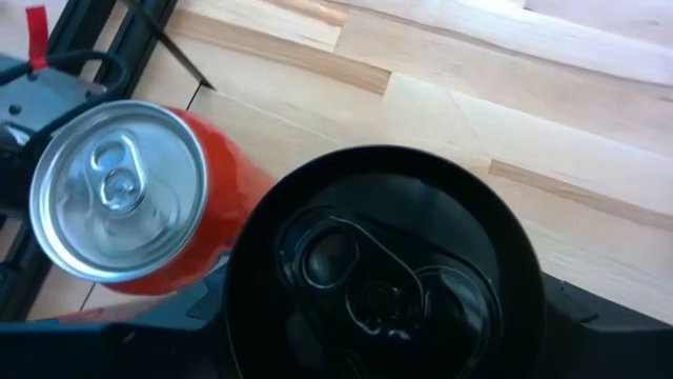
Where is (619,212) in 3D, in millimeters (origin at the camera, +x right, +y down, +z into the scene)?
(207, 14, 248)

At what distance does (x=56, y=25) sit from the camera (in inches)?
11.27

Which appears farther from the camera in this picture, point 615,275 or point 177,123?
point 615,275

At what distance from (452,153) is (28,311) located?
353 millimetres

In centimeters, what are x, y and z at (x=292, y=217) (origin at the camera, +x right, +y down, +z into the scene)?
(-1.1, 0.6, 8.2)

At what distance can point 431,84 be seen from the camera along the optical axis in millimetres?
274

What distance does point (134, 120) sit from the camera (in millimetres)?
104

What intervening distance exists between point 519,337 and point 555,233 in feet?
0.696

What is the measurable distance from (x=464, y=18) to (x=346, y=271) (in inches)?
11.04

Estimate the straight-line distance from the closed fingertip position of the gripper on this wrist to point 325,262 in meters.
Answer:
0.034

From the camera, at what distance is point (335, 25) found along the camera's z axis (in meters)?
0.287

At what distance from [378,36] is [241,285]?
264 millimetres

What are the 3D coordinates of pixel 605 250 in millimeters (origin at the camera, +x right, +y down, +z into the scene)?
(193, 42, 245)

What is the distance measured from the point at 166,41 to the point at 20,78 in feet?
0.389

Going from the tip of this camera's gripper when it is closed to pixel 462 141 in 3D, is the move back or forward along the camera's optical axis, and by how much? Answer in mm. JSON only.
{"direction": "forward", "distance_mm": 155}

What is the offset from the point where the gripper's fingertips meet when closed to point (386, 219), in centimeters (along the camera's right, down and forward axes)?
(0.1, -1.3, -2.8)

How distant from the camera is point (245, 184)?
11.6cm

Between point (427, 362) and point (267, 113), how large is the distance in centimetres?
24.2

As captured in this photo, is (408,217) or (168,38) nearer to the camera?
(408,217)

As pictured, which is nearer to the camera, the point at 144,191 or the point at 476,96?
the point at 144,191

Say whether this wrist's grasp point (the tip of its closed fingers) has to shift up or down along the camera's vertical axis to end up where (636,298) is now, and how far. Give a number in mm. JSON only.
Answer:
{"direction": "down", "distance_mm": 56}

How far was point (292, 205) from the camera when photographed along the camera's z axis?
0.270 ft

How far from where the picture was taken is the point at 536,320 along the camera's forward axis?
0.226ft

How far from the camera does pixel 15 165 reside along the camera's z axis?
0.221 metres

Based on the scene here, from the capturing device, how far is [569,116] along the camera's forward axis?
26.2 centimetres
